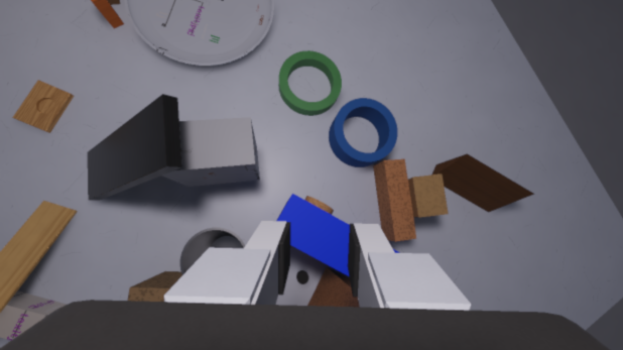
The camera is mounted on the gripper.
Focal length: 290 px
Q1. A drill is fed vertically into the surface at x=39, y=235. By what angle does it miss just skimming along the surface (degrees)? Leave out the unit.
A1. 70

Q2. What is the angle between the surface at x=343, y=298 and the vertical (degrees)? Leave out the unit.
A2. 0

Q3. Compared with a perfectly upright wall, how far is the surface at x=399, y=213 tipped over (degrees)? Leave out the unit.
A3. 90

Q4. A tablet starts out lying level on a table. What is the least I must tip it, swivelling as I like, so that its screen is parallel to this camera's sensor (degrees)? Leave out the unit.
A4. 12

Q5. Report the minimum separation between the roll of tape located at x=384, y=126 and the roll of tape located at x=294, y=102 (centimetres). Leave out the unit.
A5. 1.8

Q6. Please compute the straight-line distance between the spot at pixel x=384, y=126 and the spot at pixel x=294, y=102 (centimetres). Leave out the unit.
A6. 15.2

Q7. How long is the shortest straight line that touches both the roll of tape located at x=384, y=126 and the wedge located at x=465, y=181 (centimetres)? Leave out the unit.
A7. 9.6

